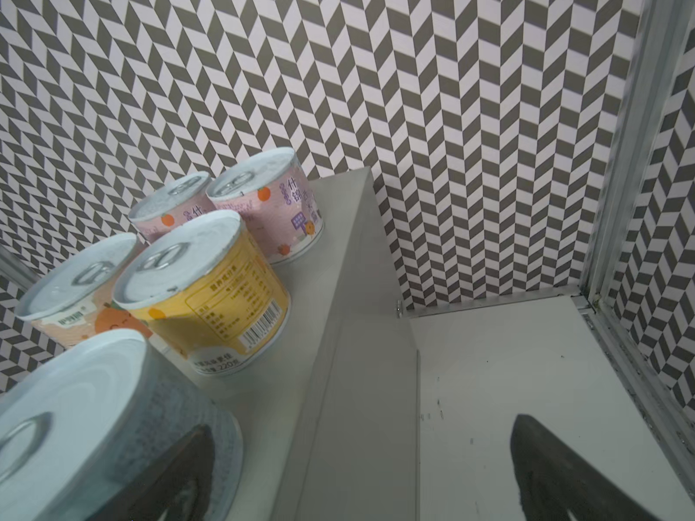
### how far the surface at (x=560, y=374) from the surface at (x=694, y=147)
Report lengths in cm. Digits only.
30.7

### how far the surface at (x=91, y=115) from the surface at (x=418, y=475)
Report lengths in cm. Digits only.
69.8

### how far the surface at (x=30, y=442) from the surface at (x=7, y=92)
Report lengths in cm. Digits only.
62.5

